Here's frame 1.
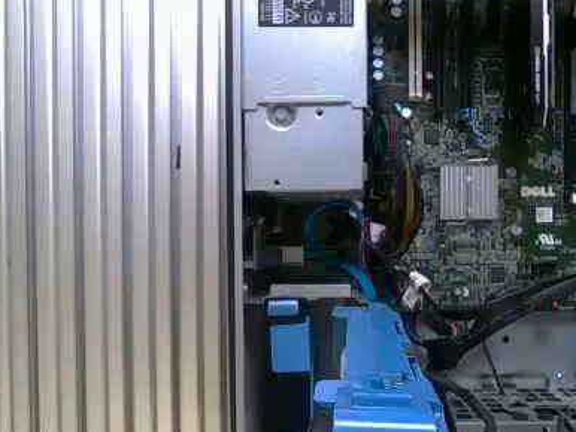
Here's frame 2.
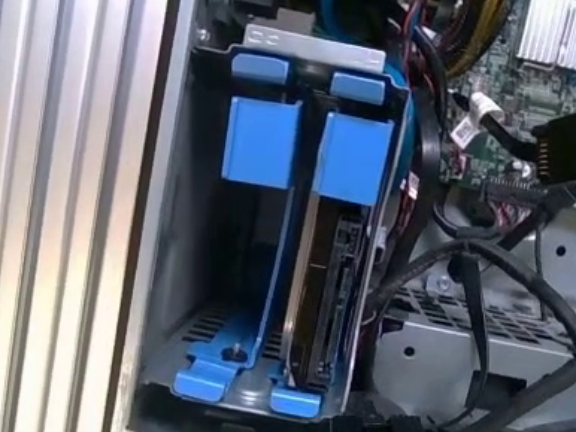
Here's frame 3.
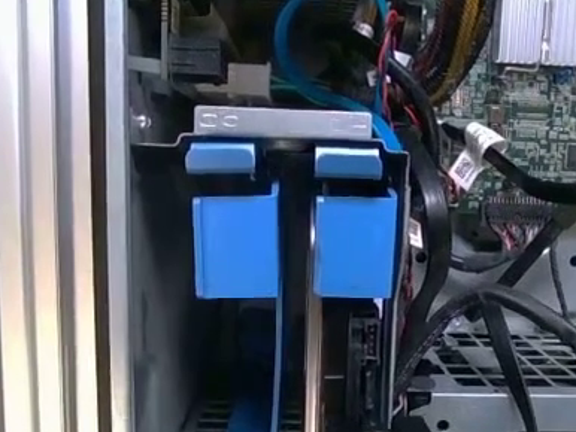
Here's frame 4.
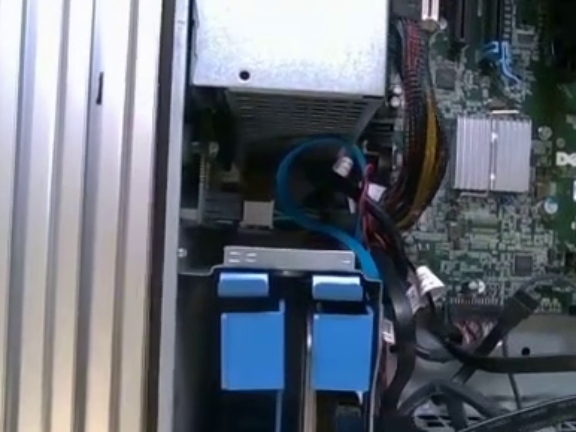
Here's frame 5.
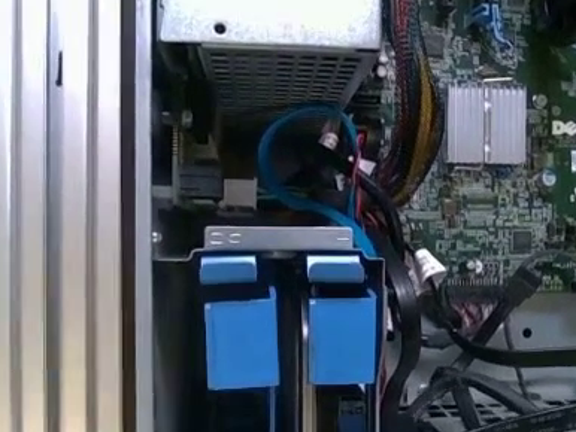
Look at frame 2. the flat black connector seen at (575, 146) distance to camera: 11.6cm
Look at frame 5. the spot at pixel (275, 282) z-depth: 18.1cm
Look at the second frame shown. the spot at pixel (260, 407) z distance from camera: 19.7cm
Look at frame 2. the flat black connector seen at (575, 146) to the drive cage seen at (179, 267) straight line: 15.8cm
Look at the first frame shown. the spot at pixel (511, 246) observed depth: 44.2cm
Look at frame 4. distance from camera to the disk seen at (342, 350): 19.5cm
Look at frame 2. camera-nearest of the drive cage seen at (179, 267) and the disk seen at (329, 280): The disk
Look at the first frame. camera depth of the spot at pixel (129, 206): 48.6cm
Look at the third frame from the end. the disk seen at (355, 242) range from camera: 14.9cm
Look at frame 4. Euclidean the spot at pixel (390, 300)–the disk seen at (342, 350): 4.8cm
